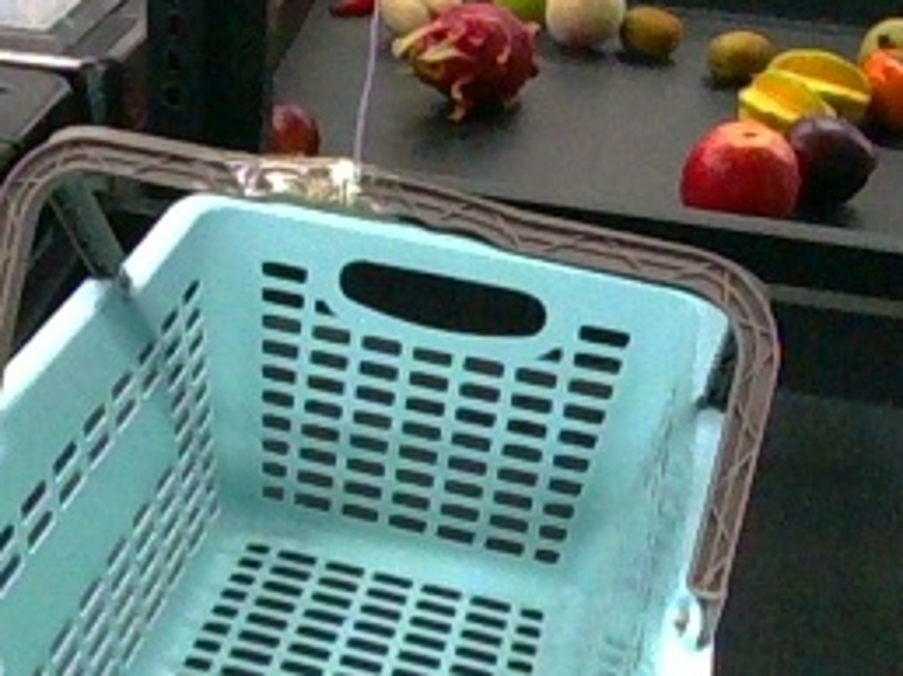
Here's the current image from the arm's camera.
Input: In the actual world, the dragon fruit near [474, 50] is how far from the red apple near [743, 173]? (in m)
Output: roughly 0.288 m
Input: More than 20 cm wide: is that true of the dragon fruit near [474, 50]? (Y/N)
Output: N
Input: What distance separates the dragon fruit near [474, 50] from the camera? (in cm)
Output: roughly 129.0 cm
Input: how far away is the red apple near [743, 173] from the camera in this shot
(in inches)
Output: roughly 45.0 in
